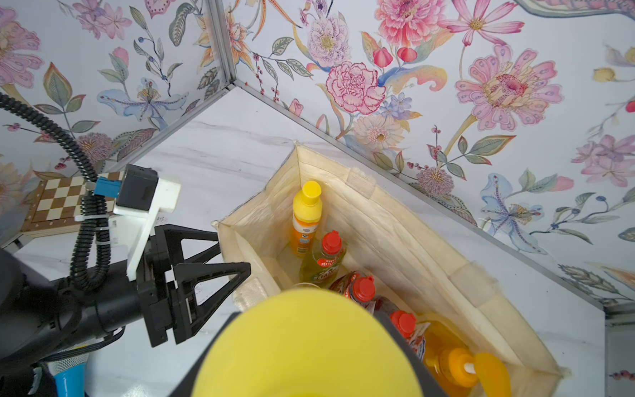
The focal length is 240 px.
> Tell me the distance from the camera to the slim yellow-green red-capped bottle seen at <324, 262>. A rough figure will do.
roughly 38 centimetres
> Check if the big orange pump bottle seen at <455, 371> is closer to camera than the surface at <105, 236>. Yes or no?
yes
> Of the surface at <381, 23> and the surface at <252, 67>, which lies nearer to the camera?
the surface at <381, 23>
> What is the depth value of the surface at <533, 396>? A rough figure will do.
roughly 24 centimetres
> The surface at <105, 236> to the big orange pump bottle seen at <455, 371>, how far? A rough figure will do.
roughly 25 centimetres
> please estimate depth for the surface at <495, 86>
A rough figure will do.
roughly 44 centimetres
